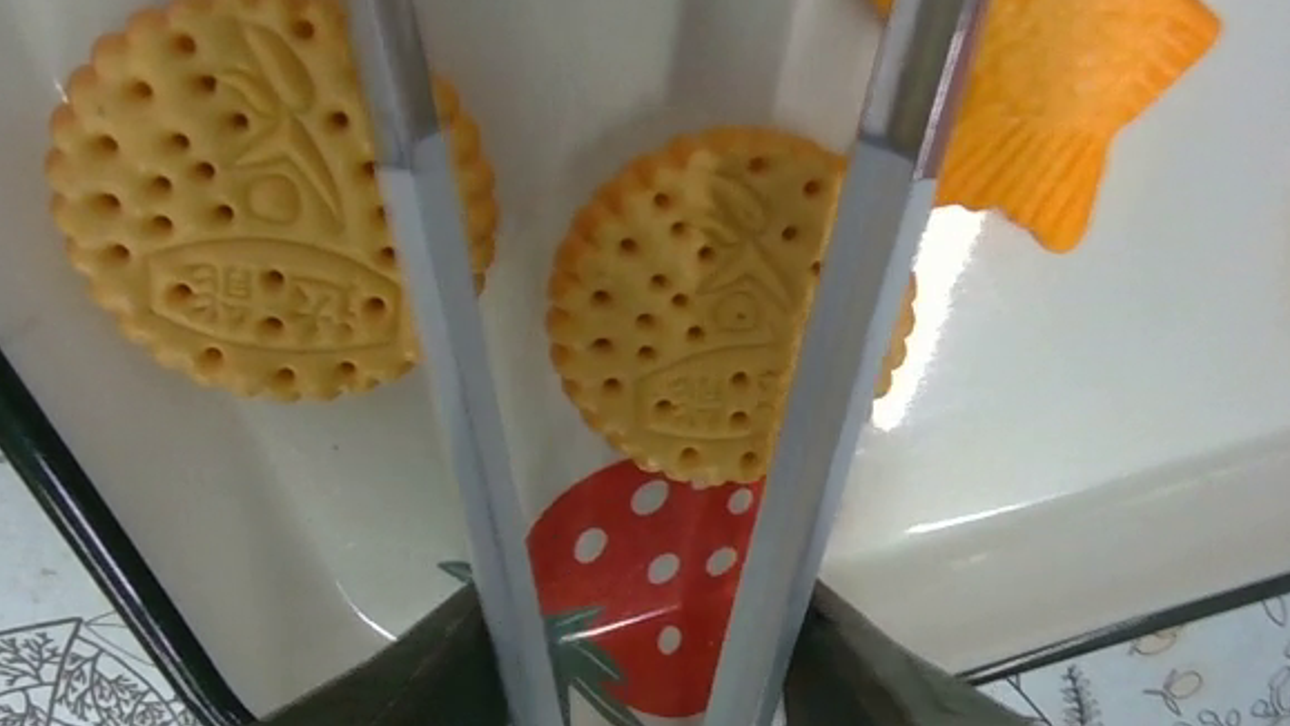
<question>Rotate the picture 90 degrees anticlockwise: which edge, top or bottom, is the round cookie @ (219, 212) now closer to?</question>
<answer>Bottom</answer>
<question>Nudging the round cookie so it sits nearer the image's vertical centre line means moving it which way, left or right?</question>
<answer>Right</answer>
